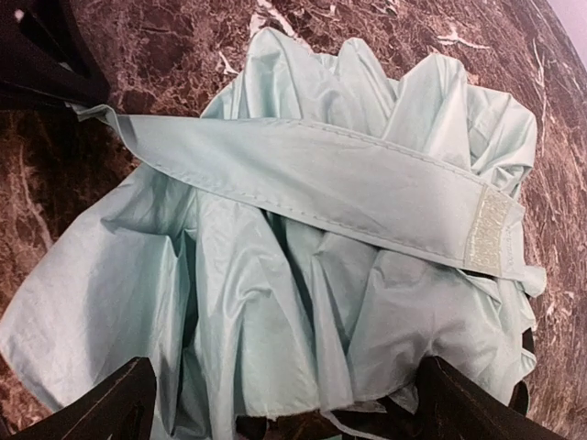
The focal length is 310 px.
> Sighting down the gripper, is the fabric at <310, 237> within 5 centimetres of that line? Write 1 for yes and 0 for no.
1
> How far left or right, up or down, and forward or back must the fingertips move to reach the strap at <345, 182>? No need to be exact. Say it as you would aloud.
Right: two centimetres; up: five centimetres; forward: four centimetres.
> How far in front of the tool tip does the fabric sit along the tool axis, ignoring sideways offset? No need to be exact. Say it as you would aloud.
Three centimetres.
